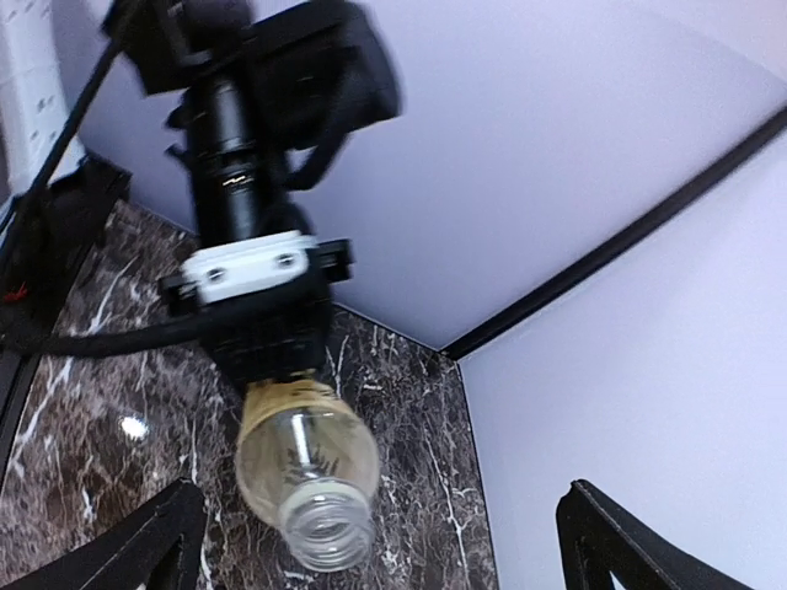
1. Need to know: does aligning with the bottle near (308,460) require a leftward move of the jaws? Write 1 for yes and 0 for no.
1
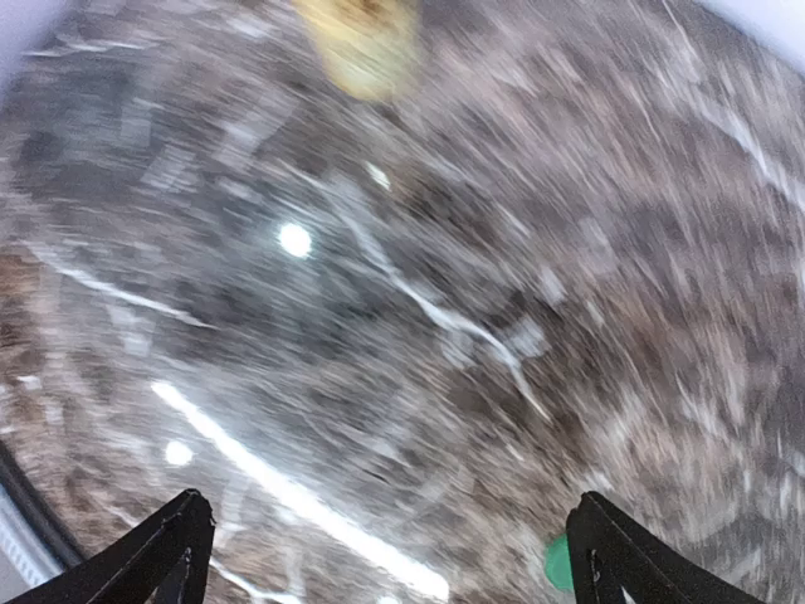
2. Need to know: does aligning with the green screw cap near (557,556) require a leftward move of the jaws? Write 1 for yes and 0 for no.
0
